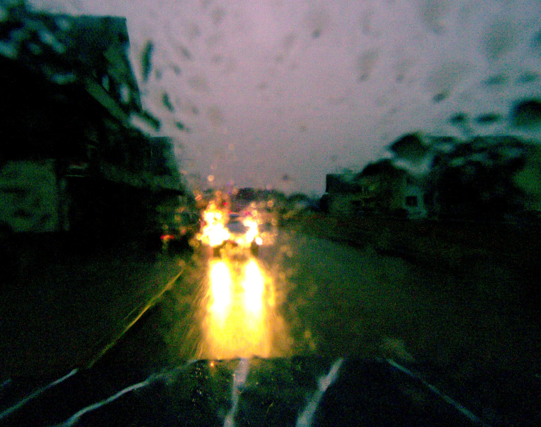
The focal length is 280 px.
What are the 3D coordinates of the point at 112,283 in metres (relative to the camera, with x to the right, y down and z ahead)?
(-3.83, 1.70, 6.54)

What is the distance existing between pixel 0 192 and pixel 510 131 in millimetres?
41581

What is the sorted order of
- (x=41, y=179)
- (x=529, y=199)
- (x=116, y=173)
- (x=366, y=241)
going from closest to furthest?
(x=41, y=179) < (x=116, y=173) < (x=366, y=241) < (x=529, y=199)

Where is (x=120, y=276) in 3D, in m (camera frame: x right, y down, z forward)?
(-4.02, 1.70, 7.27)

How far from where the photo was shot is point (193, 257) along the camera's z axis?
35.0 ft

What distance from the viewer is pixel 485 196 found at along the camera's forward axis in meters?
34.5

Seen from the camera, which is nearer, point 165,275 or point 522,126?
point 165,275

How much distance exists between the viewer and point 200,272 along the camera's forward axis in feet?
26.4

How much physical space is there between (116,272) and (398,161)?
165 ft

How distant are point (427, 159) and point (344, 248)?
102ft

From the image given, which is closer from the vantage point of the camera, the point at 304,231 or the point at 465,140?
the point at 304,231

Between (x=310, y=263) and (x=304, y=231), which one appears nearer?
(x=310, y=263)

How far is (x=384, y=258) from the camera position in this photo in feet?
32.0

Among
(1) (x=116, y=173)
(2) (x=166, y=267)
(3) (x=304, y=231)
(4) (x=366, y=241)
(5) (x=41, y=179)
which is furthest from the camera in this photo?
(3) (x=304, y=231)

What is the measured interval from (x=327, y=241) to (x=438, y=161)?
27558 millimetres

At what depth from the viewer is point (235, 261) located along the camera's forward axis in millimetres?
10624

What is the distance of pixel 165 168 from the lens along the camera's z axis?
1102 inches

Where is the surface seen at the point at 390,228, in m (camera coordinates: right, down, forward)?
(4.64, 0.60, 11.55)

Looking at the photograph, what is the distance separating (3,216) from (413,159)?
141 ft

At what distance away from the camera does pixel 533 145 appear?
24740mm

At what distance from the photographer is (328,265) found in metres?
8.53

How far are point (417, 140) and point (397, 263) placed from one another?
113 ft

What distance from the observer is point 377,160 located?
1959 inches
